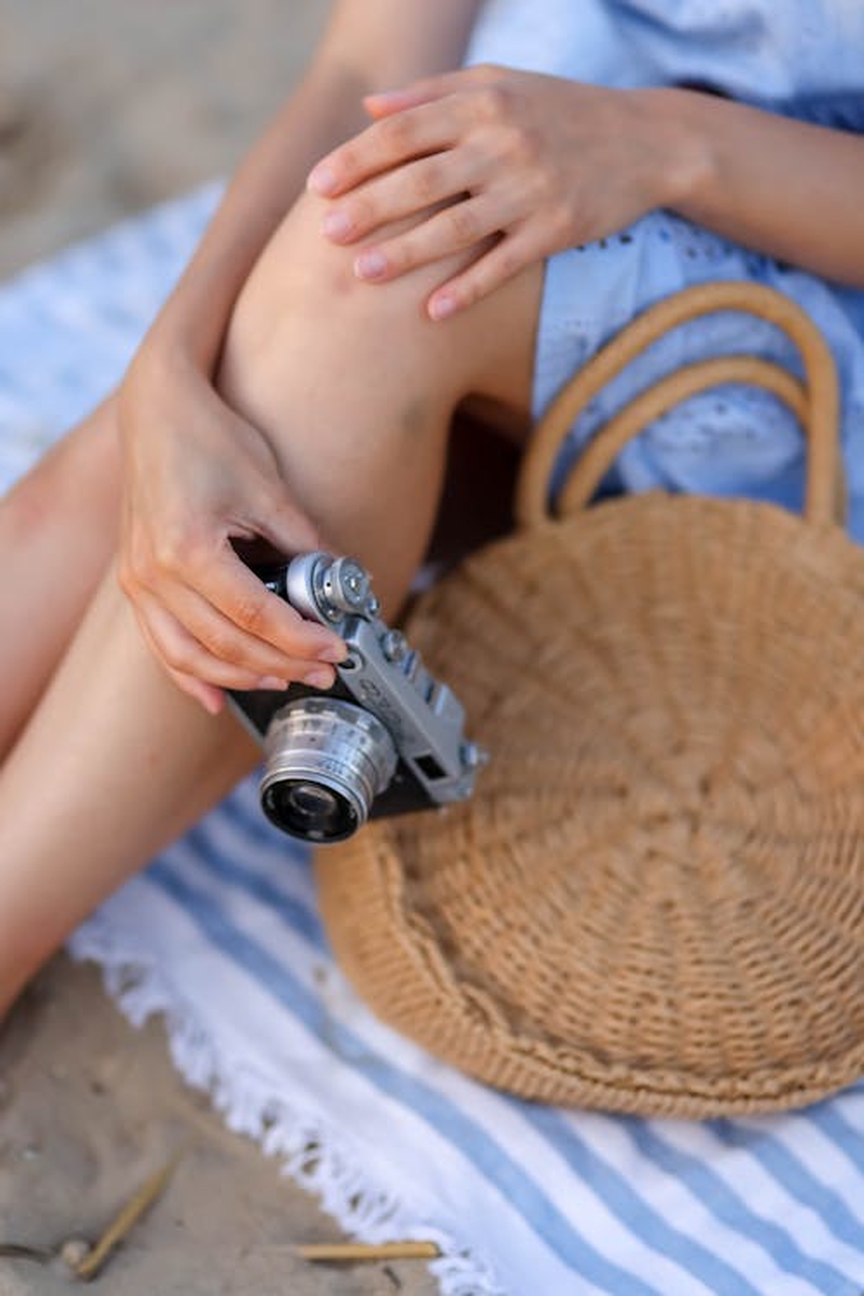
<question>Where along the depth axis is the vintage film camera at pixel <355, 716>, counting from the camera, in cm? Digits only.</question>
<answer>98.5</answer>
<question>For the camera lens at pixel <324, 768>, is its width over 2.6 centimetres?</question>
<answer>Yes.</answer>
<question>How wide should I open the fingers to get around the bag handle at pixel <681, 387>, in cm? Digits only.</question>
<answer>13.9</answer>
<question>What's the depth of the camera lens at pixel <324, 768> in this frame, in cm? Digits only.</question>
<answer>96.6</answer>
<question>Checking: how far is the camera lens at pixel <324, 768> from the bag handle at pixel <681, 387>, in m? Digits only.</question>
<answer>0.264</answer>
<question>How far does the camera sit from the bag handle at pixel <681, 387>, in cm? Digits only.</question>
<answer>111.0</answer>
